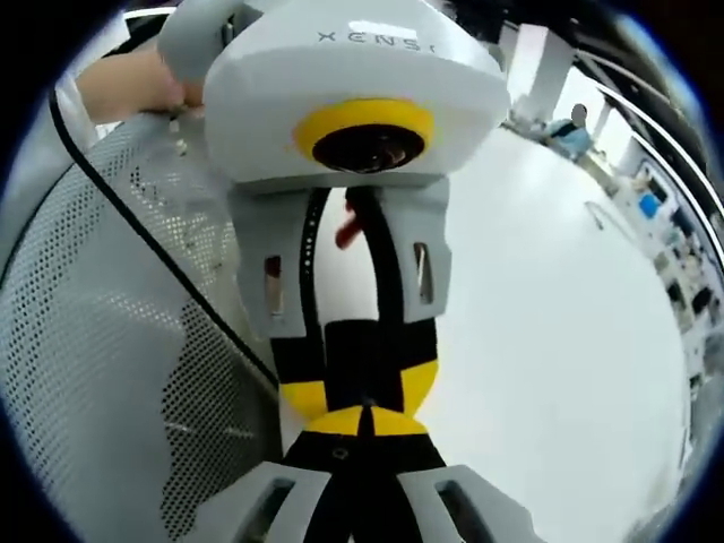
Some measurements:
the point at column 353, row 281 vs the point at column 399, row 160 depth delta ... 13.9 centimetres
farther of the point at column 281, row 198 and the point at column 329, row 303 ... The point at column 329, row 303
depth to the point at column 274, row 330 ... 9.2 centimetres
